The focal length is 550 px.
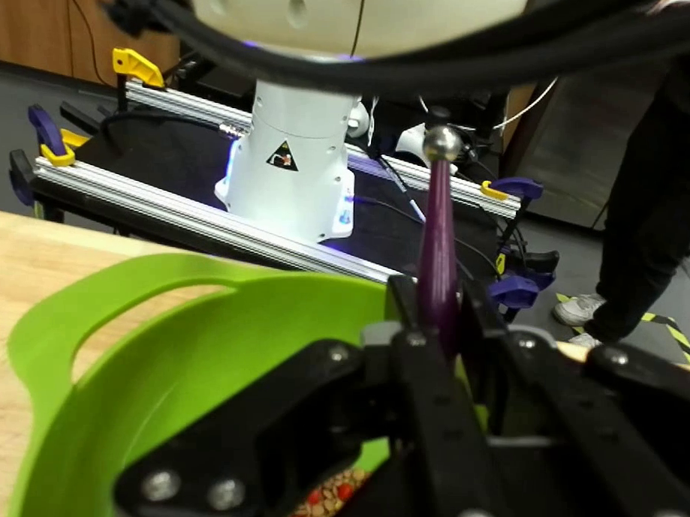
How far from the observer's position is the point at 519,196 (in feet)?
2.695

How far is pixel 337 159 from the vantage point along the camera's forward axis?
639mm

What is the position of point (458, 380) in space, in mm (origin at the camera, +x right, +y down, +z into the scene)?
(22, 23, 105)

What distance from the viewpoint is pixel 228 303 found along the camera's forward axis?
234 mm

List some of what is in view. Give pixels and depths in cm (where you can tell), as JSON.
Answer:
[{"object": "tapered purple handle", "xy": [438, 240], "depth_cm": 15.9}, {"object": "loose-looking red-and-brown grainy mix", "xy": [327, 497]}]

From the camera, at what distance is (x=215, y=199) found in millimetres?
700

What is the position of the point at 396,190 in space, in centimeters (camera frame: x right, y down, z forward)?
(7.4, -9.9, 80.0)

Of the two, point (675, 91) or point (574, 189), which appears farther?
point (574, 189)

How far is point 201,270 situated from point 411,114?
0.836 meters

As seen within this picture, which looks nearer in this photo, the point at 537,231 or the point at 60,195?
the point at 60,195

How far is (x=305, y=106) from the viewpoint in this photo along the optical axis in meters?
0.570

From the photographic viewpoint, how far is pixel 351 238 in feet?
2.300

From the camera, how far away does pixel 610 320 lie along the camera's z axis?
5.593 feet

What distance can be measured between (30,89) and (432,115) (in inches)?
86.30

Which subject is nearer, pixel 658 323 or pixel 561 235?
pixel 658 323

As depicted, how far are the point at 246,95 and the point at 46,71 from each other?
79.32 inches

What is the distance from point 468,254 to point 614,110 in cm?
196.8

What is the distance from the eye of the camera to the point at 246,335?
0.244 m
